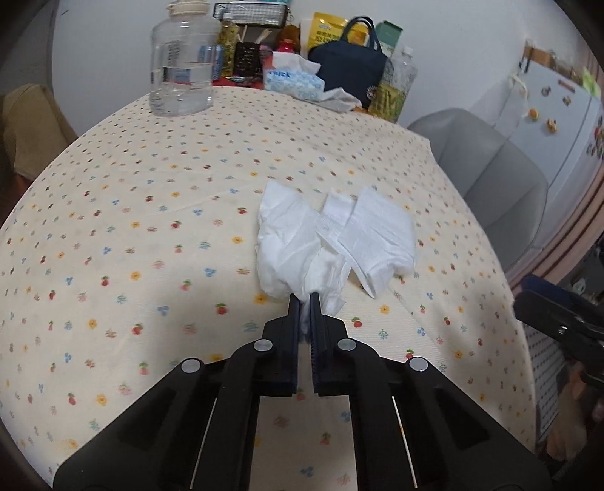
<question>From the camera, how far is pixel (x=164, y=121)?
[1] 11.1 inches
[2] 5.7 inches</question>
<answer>1</answer>
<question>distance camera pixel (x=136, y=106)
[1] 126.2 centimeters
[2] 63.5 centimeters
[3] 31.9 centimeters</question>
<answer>3</answer>
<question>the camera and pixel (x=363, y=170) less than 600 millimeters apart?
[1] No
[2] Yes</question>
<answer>2</answer>
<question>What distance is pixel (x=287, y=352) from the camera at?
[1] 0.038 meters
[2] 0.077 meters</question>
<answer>2</answer>
